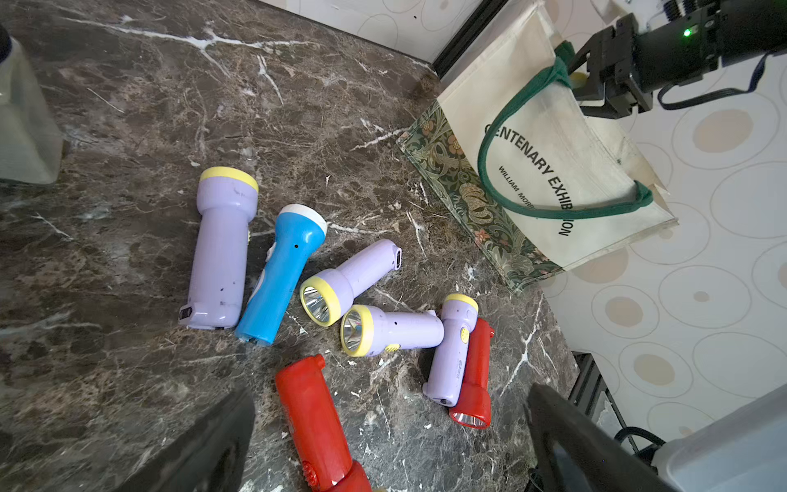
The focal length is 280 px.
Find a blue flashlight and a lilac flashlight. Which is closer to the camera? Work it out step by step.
Blue flashlight: at (301, 226), depth ≈ 25.0 cm
Lilac flashlight: at (228, 188), depth ≈ 22.4 cm
Depths: 22.4 < 25.0
Closer to the camera: lilac flashlight
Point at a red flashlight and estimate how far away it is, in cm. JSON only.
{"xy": [332, 472], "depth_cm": 20.4}
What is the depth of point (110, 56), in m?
0.25
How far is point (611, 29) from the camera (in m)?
0.29
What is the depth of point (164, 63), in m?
0.28
